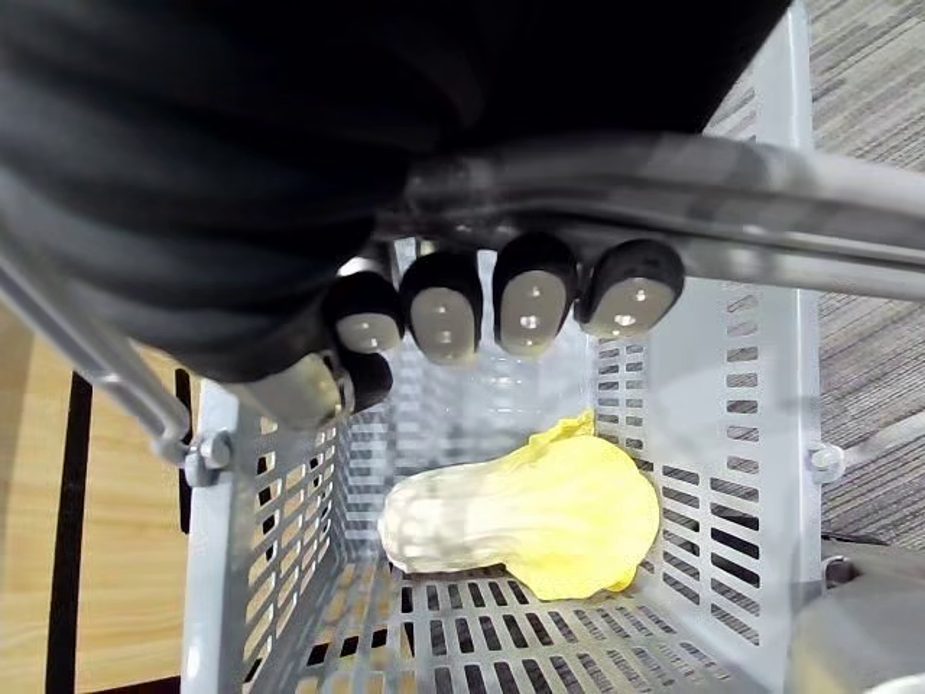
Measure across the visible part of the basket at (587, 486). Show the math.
Actual size ≈ 23.3 cm
Edge pixels: (199, 487), (816, 486)
Size in the image = √((816 - 199)² + (487 - 486)²) = 617 px
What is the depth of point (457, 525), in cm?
30.4
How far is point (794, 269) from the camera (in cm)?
8.8
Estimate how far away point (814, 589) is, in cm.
16.5
